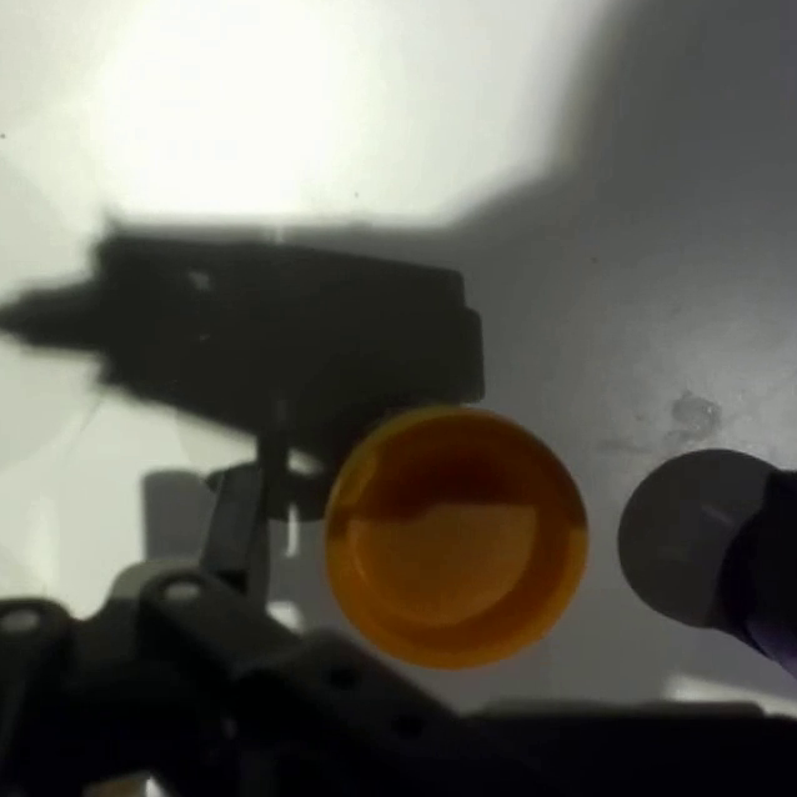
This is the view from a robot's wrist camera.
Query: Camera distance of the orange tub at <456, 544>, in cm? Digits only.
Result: 18.0
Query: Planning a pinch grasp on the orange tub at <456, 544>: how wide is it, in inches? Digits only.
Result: 2.0
